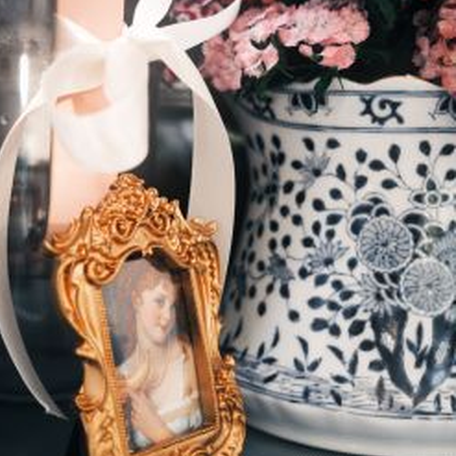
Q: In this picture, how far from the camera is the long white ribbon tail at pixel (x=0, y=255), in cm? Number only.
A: 48.9
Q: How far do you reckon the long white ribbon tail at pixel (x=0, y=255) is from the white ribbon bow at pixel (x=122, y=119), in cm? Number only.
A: 6.7
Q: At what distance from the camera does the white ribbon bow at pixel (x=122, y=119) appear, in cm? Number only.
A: 46.9
